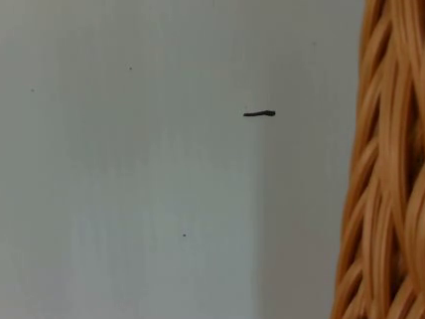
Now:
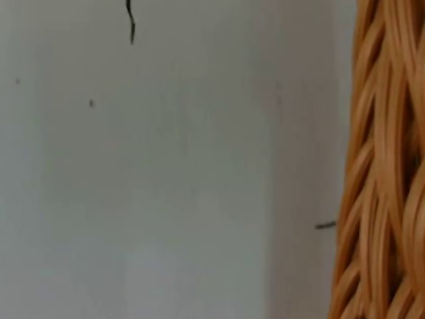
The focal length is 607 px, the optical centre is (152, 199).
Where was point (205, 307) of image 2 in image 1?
[141, 184]
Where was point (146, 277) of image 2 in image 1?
[87, 151]
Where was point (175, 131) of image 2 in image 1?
[113, 15]
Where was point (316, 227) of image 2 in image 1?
[245, 117]
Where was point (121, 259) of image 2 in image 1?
[63, 132]
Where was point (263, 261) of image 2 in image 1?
[196, 145]
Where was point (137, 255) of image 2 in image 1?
[78, 130]
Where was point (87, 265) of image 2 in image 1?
[32, 135]
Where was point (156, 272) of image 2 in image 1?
[96, 147]
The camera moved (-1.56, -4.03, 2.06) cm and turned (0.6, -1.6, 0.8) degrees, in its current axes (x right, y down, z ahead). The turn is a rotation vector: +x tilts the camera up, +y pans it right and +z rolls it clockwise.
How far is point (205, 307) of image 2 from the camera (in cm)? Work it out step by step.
In image 1: (141, 184)
Lens distortion: small
With the camera's turn undone = (141, 184) rotated by (-0.6, 1.6, -0.8) degrees = (158, 190)
Shift in y = 190 - 307 = -117 px
Pixels from centre = 190 - 199 = -9 px
Depth = (focal length · move down - pixels from centre · move ahead) / shift = (607 · (-4.03) - (-9) · 2.06) / (-117) = (-2446.21 - (-18.54)) / (-117) = -2427.67 / (-117) = 20.7 cm
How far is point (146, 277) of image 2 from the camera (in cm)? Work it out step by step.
In image 1: (87, 151)
Lens distortion: small
With the camera's turn undone = (87, 151) rotated by (-0.6, 1.6, -0.8) degrees = (104, 158)
Shift in y = 158 - 277 = -119 px
Pixels from centre = 158 - 199 = -41 px
Depth = (focal length · move down - pixels from centre · move ahead) / shift = (607 · (-4.03) - (-41) · 2.06) / (-119) = (-2446.21 - (-84.46)) / (-119) = -2361.75 / (-119) = 19.8 cm
